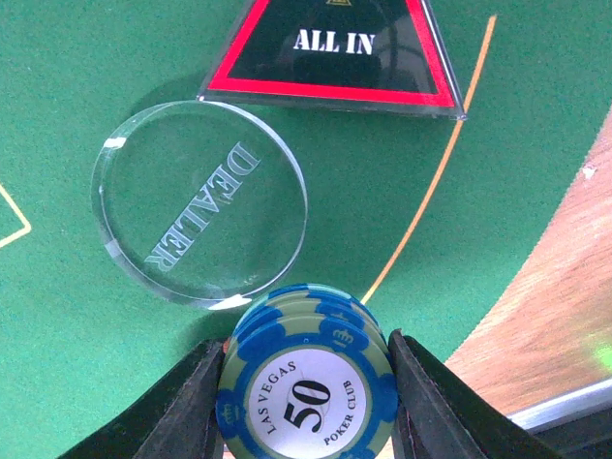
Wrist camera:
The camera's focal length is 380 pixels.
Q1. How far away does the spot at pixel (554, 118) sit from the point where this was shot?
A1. Around 103 millimetres

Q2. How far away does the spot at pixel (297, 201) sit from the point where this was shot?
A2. Around 108 millimetres

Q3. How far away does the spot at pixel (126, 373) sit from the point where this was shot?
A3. Around 134 millimetres

